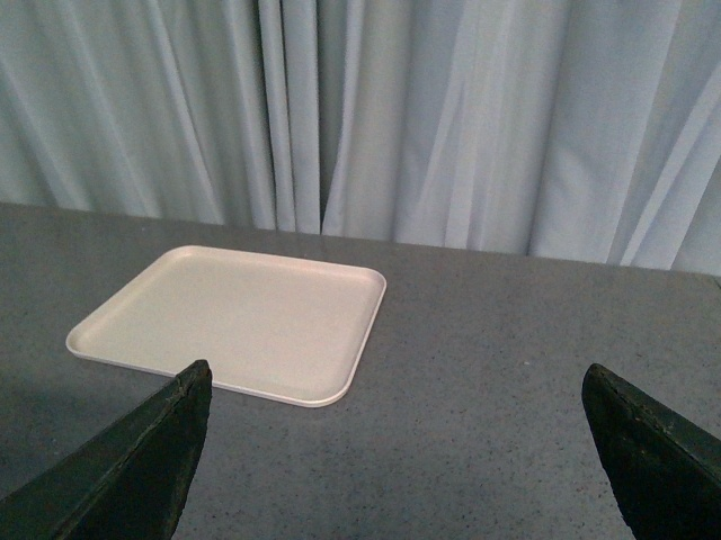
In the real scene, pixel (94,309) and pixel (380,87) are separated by 439 millimetres, point to point.
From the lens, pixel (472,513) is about 317 millimetres away.
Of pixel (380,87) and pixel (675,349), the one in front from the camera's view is pixel (675,349).
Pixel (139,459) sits 71 millimetres from the camera.
